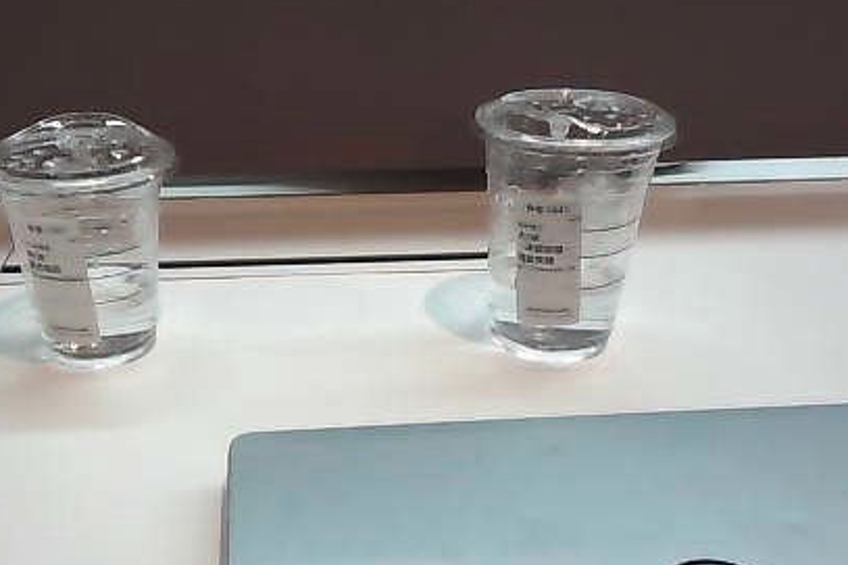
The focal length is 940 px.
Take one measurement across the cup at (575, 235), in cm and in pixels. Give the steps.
Physical span ~ 14.1 cm
Edges: (575, 88), (575, 359)
Span in pixels = 359 - 88 = 271 px
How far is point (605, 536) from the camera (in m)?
0.34
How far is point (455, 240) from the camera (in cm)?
66.1
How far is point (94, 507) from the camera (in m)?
0.39
